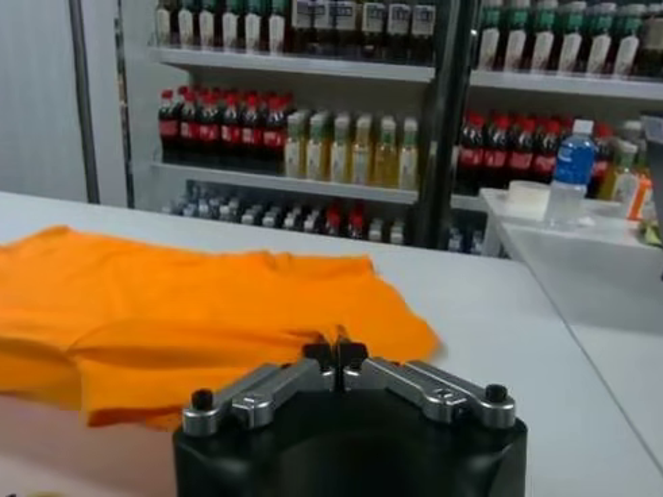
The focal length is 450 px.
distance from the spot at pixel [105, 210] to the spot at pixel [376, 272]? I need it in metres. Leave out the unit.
0.48
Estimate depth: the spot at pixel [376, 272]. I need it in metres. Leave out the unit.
0.60
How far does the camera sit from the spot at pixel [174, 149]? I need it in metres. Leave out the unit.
1.49
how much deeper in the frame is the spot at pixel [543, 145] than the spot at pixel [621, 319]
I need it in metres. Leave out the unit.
0.78
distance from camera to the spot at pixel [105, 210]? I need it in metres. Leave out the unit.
0.76
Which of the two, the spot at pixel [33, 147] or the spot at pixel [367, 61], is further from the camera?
spot at pixel [33, 147]
